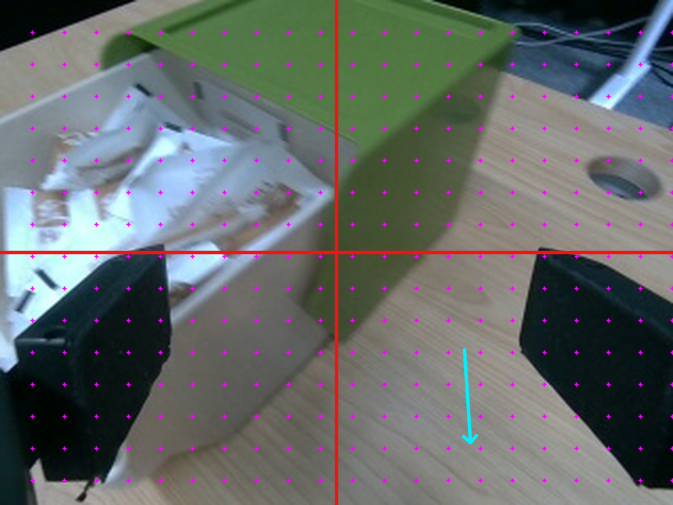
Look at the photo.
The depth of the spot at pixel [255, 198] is 18.3 cm.
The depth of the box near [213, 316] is 14.0 cm.
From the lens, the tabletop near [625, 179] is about 37.2 cm away.
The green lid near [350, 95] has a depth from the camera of 17.6 cm.
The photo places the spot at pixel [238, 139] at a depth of 24.2 cm.
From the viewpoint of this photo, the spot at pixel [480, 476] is 20.8 cm away.
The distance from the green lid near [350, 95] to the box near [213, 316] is 9.8 cm.
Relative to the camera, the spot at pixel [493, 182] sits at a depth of 34.1 cm.
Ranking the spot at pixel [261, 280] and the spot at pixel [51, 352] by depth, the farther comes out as the spot at pixel [261, 280].
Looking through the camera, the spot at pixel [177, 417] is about 16.0 cm away.
